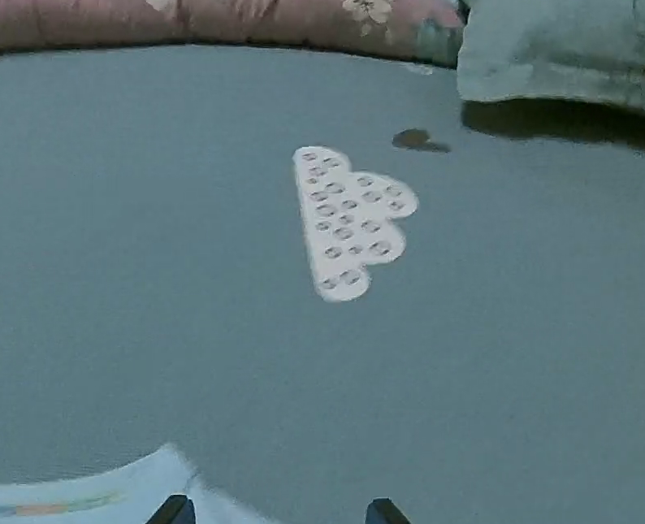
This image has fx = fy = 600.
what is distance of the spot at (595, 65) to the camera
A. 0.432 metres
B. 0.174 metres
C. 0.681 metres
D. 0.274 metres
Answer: A. 0.432 metres
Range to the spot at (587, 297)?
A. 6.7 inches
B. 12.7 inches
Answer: B. 12.7 inches
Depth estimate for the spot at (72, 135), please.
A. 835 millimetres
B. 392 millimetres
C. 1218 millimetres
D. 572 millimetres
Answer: B. 392 millimetres
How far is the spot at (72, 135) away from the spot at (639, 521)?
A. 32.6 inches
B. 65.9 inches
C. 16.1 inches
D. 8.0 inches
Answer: C. 16.1 inches
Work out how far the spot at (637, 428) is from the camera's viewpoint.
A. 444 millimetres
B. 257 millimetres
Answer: B. 257 millimetres
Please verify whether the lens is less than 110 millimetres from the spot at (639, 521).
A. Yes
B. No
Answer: B. No
